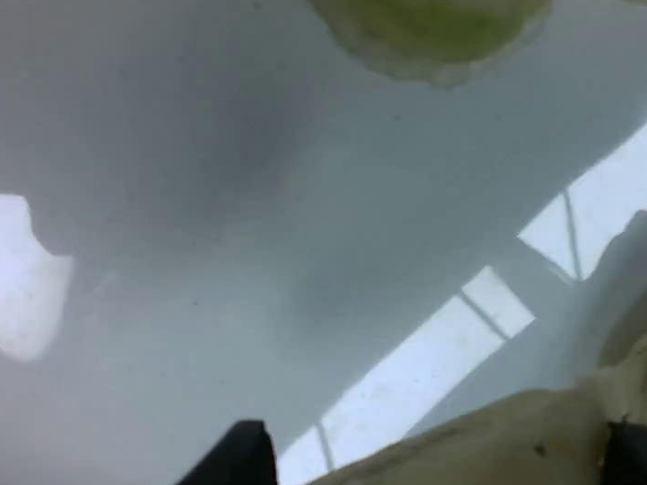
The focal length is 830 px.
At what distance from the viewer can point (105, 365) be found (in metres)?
0.145

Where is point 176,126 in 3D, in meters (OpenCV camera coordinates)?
(-0.022, -0.018, 0.133)

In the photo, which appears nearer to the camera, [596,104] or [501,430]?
[501,430]

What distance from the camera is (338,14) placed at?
127 millimetres

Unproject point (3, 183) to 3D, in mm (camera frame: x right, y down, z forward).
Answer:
(-47, -9, 130)

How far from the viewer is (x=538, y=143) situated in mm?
149

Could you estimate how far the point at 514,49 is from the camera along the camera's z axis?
0.141 meters

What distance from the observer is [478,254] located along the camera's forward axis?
0.154 m

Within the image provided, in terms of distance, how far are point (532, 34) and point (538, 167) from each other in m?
0.024

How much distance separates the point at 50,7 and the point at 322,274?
5.9 centimetres

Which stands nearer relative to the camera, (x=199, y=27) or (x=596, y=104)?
(x=199, y=27)

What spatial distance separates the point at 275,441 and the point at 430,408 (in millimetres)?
32

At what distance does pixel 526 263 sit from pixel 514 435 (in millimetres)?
58

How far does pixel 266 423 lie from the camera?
6.18 inches

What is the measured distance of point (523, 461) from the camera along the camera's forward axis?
10.4 cm

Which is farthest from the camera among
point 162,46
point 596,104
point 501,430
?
point 596,104

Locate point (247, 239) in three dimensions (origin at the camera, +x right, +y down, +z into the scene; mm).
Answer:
(-13, 0, 142)

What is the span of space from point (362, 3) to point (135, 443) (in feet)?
0.282

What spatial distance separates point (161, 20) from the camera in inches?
5.00

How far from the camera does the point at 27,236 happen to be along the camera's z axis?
13.4cm

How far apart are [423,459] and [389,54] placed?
6.3 cm

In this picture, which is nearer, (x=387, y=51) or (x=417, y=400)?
(x=387, y=51)

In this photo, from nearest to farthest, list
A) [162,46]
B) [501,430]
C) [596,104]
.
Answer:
[501,430]
[162,46]
[596,104]
